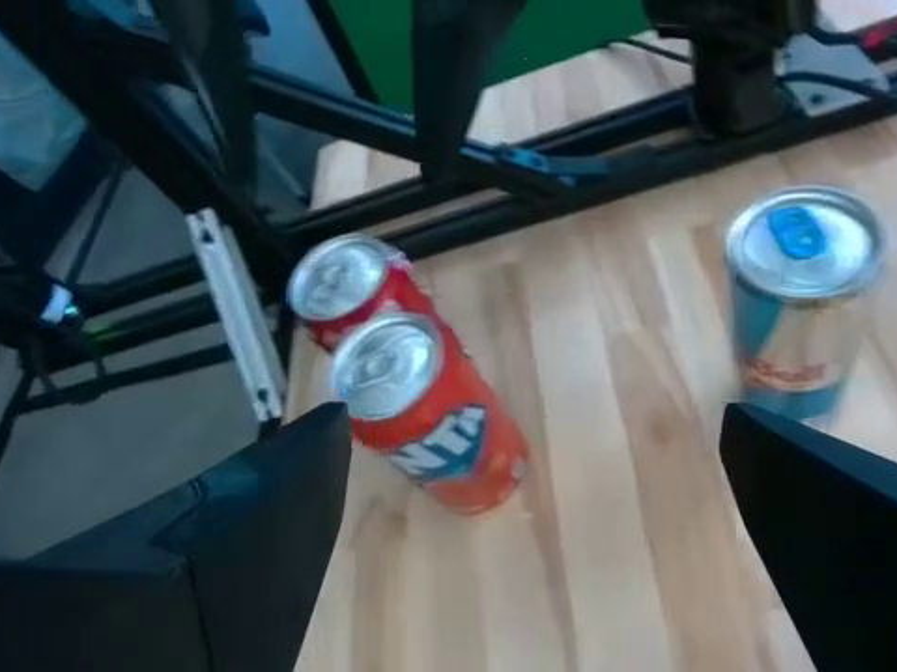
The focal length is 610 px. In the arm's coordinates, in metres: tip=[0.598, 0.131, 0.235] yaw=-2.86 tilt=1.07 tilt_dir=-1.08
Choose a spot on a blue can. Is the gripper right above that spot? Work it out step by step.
Blue can: at (806, 236)
Where the gripper would land: (700, 664)
Gap right in the picture ≈ 0.076 m
Gap up in the picture ≈ 0.110 m
Picture right, in the arm's axes = (cos(yaw), sin(yaw)) = (cos(-2.86), sin(-2.86)) = (-0.961, -0.278)
Picture up, in the arm's axes = (-sin(yaw), cos(yaw)) = (0.278, -0.961)
Move = gap right × picture right + gap up × picture up = 0.076 × (-0.961, -0.278) + 0.110 × (0.278, -0.961) = (-0.042, -0.127) m
New position = tip + move = (0.598, 0.131) + (-0.042, -0.127) = (0.556, 0.004) m
Distance to move = √((-0.042)² + (-0.127)²) = 0.134 m
Lined up (within 0.02 m)? 0.134 ≥ 0.02, so no
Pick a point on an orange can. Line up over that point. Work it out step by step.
Orange can: at (432, 420)
Where the gripper would land: (700, 664)
Gap right in the picture ≈ -0.082 m
Gap up in the picture ≈ 0.080 m
Picture right, in the arm's axes = (cos(yaw), sin(yaw)) = (cos(-2.86), sin(-2.86)) = (-0.961, -0.278)
Picture up, in the arm's axes = (-sin(yaw), cos(yaw)) = (0.278, -0.961)
Move = gap right × picture right + gap up × picture up = -0.082 × (-0.961, -0.278) + 0.080 × (0.278, -0.961) = (0.101, -0.054) m
New position = tip + move = (0.598, 0.131) + (0.101, -0.054) = (0.699, 0.077) m
Distance to move = √(0.101² + (-0.054)²) = 0.115 m
Already lined up (within 0.02 m)? 0.115 ≥ 0.02, so no
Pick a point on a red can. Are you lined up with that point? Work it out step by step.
Red can: at (354, 282)
Where the gripper would land: (700, 664)
Gap right in the picture ≈ -0.121 m
Gap up in the picture ≈ 0.156 m
Picture right, in the arm's axes = (cos(yaw), sin(yaw)) = (cos(-2.86), sin(-2.86)) = (-0.961, -0.278)
Picture up, in the arm's axes = (-sin(yaw), cos(yaw)) = (0.278, -0.961)
Move = gap right × picture right + gap up × picture up = -0.121 × (-0.961, -0.278) + 0.156 × (0.278, -0.961) = (0.160, -0.116) m
New position = tip + move = (0.598, 0.131) + (0.160, -0.116) = (0.758, 0.015) m
Distance to move = √(0.160² + (-0.116)²) = 0.198 m
Lined up (within 0.02 m)? 0.198 ≥ 0.02, so no
